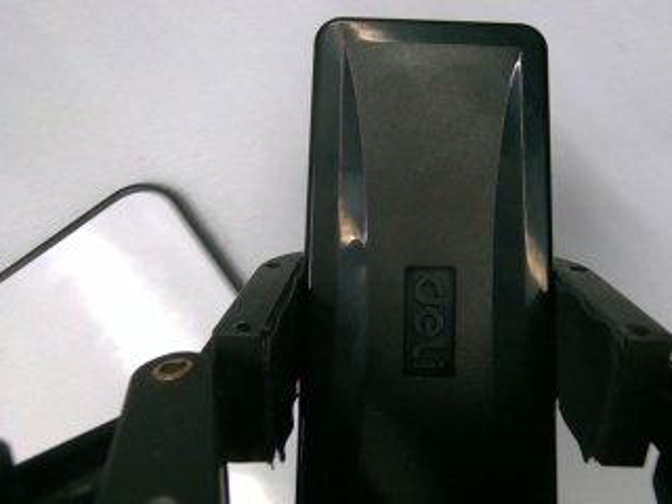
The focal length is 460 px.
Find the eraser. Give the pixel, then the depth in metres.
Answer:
(429, 158), 0.079 metres

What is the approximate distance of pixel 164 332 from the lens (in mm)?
175

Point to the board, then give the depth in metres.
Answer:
(64, 316), 0.182 metres

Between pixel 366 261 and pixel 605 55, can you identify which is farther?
pixel 605 55

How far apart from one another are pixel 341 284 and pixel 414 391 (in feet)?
0.070

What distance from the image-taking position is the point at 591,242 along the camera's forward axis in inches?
6.49

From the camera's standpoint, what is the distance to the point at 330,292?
0.078 metres

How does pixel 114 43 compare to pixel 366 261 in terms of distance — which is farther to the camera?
pixel 114 43

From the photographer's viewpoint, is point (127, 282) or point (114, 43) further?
point (114, 43)

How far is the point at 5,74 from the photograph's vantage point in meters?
0.215

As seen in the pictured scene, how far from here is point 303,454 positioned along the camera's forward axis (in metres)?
0.077

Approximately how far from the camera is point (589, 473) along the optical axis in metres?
0.149

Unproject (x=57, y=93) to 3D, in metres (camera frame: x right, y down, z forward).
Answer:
(-0.121, -0.069, 0.209)

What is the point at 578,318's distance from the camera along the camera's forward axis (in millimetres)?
68

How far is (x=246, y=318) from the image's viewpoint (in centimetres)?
6.7

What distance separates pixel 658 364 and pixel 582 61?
0.165 meters

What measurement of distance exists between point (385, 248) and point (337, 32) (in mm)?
41

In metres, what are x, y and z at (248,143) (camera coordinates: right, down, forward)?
(-0.035, -0.045, 0.192)
